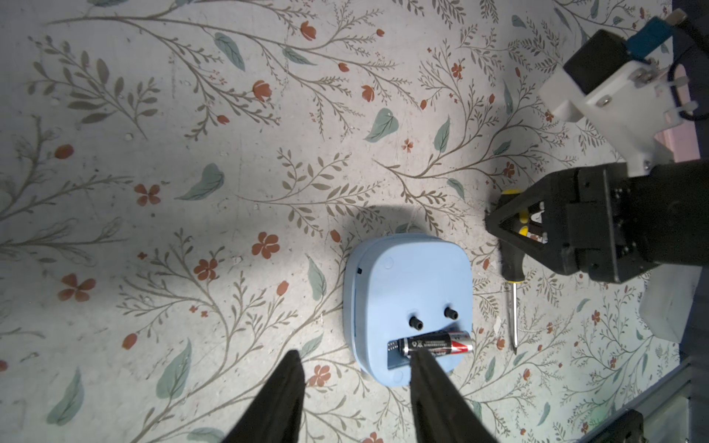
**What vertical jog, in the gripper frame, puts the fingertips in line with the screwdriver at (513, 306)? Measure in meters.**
down by 0.097

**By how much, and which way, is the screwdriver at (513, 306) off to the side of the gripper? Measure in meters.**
right by 0.161

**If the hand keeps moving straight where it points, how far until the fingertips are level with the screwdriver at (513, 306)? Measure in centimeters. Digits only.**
12.4

